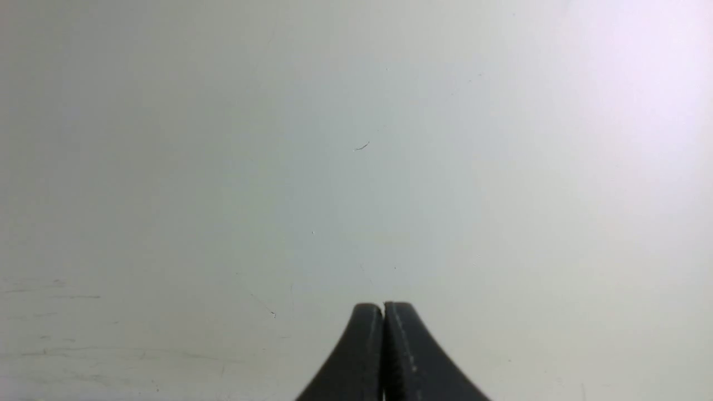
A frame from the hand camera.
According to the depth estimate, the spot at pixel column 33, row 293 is 0.925 m from the camera.
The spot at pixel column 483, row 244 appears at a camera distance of 0.766 m.
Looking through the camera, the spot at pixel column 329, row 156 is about 0.790 m away.
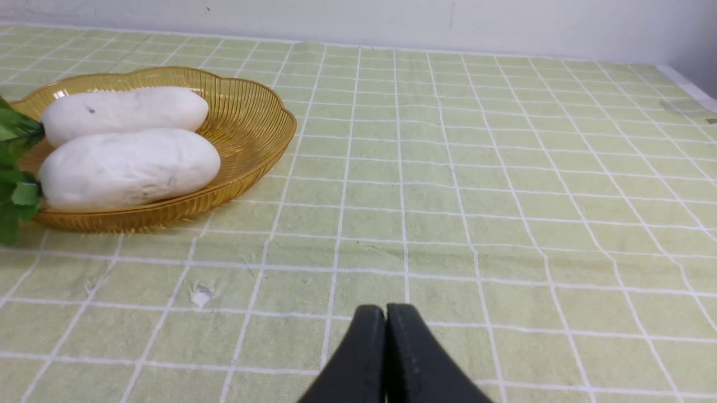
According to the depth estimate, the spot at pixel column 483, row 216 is 0.401 m from the camera.
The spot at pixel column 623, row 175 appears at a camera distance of 0.467 m.
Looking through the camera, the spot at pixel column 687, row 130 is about 0.559 m away.
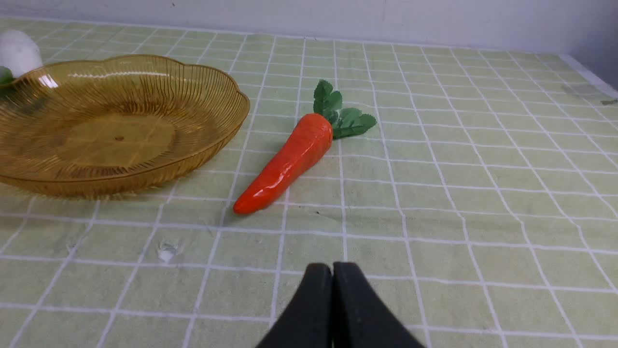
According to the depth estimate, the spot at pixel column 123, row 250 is 0.313 m from the camera.
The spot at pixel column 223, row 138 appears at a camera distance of 0.377 m.
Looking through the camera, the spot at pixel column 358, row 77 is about 0.604 m away.
